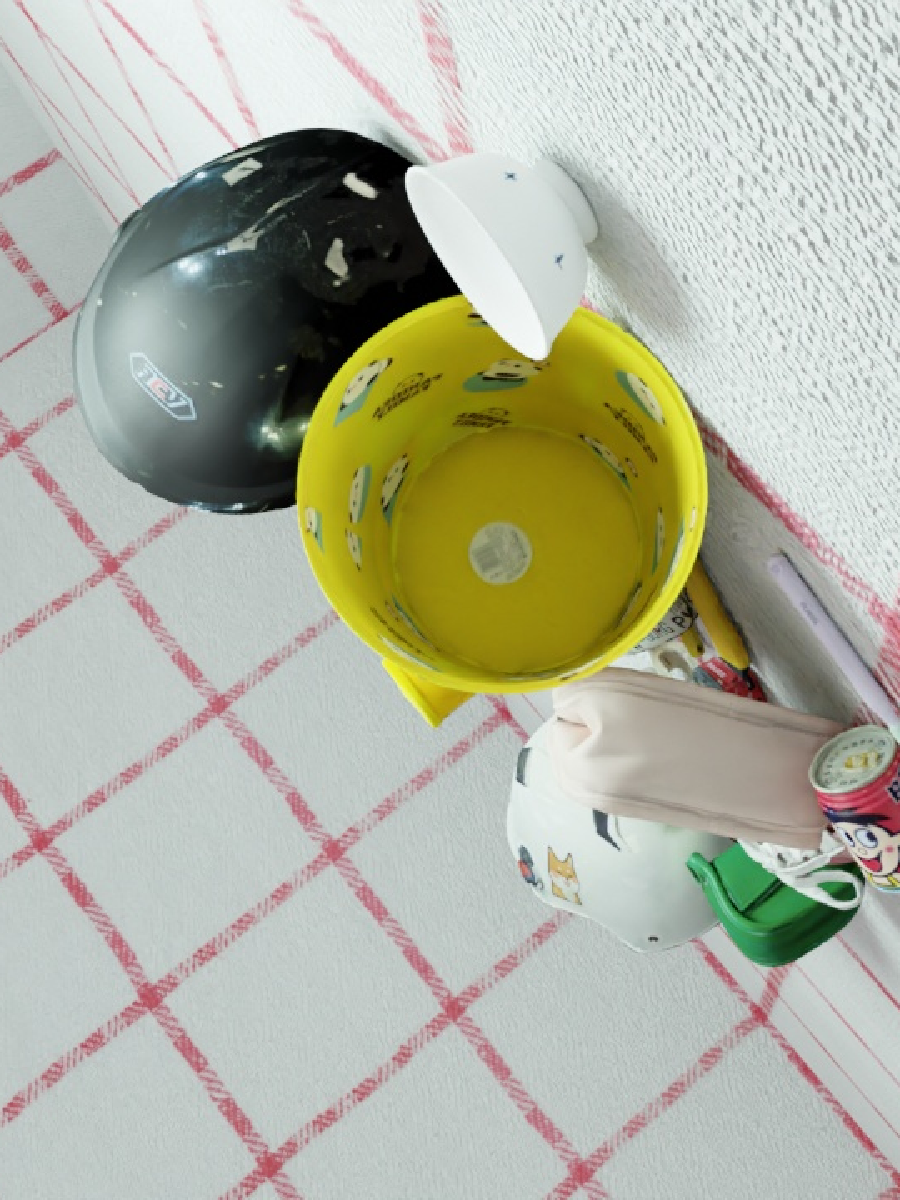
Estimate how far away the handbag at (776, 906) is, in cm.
128.6
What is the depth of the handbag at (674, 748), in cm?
108.2
